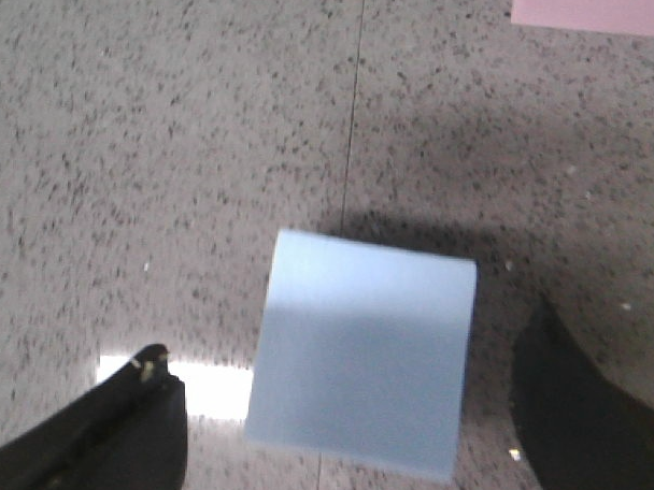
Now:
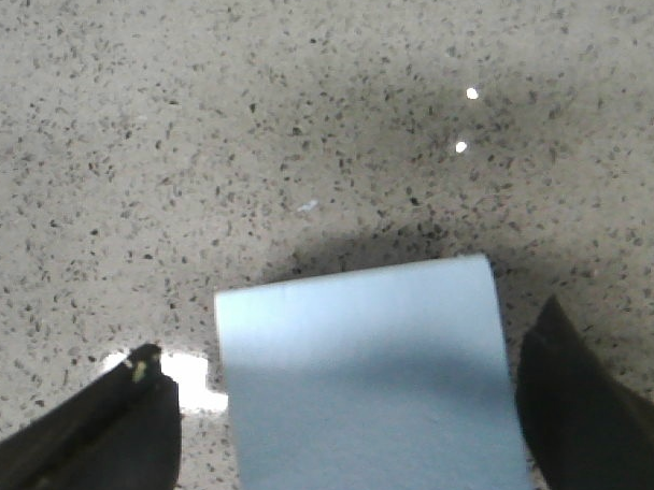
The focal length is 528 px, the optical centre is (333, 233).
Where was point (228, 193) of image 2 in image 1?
out of view
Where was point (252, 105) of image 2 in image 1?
out of view
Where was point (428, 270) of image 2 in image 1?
moved
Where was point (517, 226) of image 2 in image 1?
[139, 187]
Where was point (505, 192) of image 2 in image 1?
[132, 162]
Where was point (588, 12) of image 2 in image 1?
[206, 28]
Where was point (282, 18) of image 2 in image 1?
out of view
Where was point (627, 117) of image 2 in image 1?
[227, 108]
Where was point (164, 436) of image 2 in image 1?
on the gripper
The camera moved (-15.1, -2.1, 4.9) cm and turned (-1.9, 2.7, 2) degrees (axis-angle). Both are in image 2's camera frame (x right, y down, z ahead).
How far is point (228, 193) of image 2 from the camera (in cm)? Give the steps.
Same point in image 1: out of view, so can't triangulate
Depth ≈ 17.3 cm
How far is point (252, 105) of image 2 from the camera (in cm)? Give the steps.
Same point in image 1: out of view, so can't triangulate
Depth ≈ 17.5 cm
